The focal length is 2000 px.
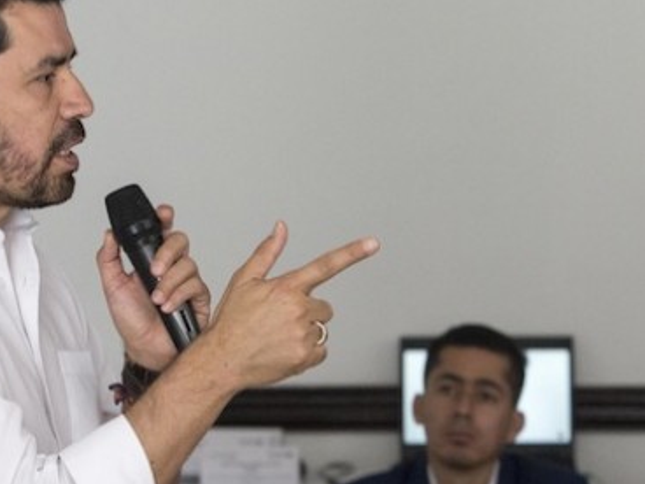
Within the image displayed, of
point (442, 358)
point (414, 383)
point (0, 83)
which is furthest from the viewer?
point (414, 383)

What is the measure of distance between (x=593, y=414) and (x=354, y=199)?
830 millimetres

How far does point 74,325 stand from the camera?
219 centimetres

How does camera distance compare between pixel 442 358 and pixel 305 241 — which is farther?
pixel 305 241

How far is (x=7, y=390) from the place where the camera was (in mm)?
1952

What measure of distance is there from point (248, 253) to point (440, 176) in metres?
0.54

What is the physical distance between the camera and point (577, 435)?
5097 mm

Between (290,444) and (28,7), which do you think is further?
(290,444)

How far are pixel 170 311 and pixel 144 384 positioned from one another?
0.60 ft

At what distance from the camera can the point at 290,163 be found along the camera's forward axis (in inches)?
206

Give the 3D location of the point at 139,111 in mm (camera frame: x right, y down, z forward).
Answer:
(-478, -341, 5286)

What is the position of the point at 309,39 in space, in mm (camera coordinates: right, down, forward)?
(-33, -526, 5213)

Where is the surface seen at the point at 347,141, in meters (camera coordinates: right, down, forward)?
(0.07, -0.26, 5.20)

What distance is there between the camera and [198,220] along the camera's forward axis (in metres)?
5.26

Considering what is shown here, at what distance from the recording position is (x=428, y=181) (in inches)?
203

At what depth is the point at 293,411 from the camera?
5.19m

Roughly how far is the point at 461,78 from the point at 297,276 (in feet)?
11.1

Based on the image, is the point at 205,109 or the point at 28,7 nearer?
the point at 28,7

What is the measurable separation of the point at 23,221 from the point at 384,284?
3.14 meters

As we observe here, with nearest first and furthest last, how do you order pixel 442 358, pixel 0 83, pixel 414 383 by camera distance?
pixel 0 83, pixel 442 358, pixel 414 383

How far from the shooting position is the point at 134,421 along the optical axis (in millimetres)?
1782

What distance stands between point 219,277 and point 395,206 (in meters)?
0.50

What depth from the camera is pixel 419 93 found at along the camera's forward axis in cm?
516
